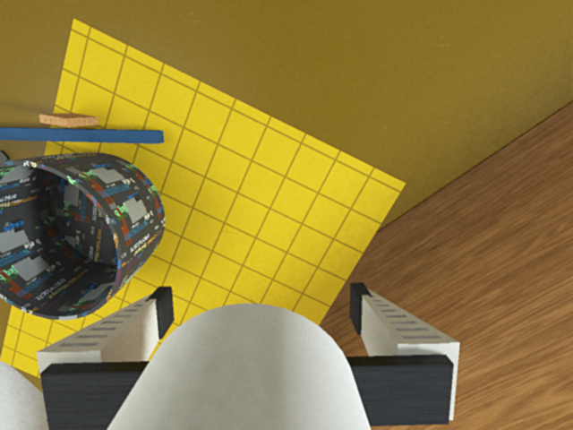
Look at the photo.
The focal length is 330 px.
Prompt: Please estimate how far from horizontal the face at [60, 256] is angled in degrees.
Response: 84

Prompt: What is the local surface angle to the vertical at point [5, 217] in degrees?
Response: 3

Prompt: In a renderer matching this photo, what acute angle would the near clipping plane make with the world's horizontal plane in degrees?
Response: 19

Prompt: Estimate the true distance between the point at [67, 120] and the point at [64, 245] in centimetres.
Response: 19

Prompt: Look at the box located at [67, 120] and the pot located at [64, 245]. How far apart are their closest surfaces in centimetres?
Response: 3

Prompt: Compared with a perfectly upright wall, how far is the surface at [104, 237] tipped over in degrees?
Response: 90

